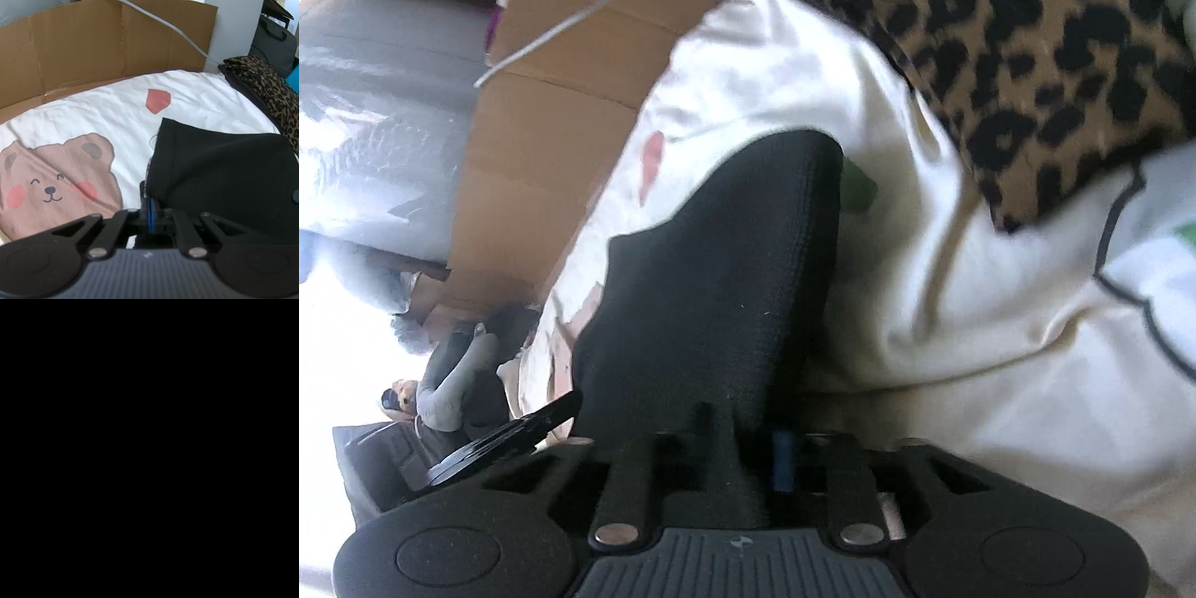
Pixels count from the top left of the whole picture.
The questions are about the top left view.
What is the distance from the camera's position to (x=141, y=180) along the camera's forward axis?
213 millimetres

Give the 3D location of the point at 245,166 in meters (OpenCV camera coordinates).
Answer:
(0.136, 0.021, 0.210)

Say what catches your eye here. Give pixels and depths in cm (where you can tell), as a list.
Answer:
- dark bag (274, 43)
- black garment (230, 170)
- cardboard panel (81, 53): 33.0 cm
- folded leopard-print garment (281, 103): 26.2 cm
- white bed sheet (94, 115): 28.9 cm

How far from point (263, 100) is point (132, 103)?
11.27 inches

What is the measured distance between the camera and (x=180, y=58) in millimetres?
398

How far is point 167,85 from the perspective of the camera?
0.364 metres

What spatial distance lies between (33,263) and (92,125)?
0.827ft

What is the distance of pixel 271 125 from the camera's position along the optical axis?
0.943ft

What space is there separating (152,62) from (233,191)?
0.359 metres

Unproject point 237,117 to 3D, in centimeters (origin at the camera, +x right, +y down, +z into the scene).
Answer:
(18.1, -6.9, 31.1)

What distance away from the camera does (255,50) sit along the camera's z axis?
59.1cm

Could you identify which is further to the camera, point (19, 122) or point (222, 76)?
point (222, 76)

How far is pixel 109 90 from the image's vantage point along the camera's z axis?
34.2cm

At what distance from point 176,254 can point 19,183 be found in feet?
0.798

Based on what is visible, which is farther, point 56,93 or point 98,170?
point 56,93

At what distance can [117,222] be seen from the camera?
0.083m

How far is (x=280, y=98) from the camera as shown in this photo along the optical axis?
0.267 metres

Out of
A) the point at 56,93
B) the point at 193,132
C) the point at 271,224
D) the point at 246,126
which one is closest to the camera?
the point at 271,224
